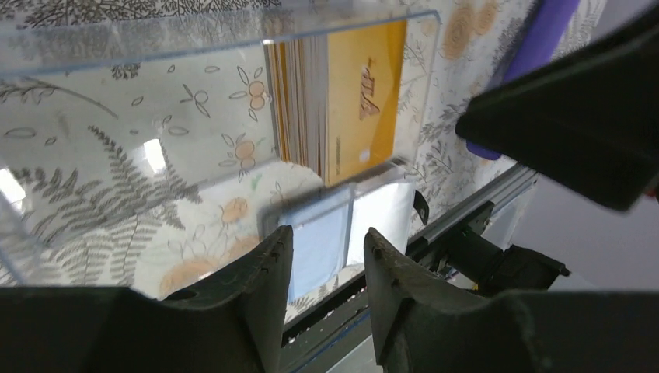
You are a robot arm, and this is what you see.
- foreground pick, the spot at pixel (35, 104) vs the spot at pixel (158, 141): the spot at pixel (35, 104)
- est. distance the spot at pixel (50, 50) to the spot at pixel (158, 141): 5.4 cm
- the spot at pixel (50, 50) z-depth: 12.6 cm
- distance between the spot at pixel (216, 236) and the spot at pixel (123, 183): 7.0 cm
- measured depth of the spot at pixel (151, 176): 17.3 cm
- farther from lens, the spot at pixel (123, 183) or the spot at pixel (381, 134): the spot at pixel (381, 134)
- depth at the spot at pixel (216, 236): 22.0 cm
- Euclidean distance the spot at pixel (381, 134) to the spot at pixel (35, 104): 16.4 cm
